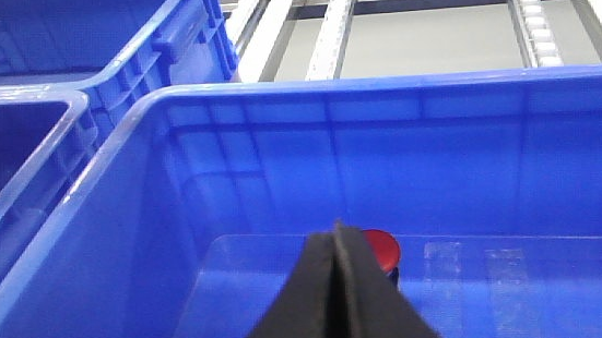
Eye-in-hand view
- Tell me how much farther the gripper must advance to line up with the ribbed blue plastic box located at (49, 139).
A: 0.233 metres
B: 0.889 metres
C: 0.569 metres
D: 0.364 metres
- A
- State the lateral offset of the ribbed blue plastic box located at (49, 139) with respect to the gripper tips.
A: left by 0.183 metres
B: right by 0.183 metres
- A
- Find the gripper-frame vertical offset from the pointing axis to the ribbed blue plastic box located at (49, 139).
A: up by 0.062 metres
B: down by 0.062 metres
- B
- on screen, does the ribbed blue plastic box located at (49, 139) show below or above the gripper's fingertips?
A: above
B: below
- A
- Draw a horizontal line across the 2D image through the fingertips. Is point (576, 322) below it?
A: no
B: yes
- B
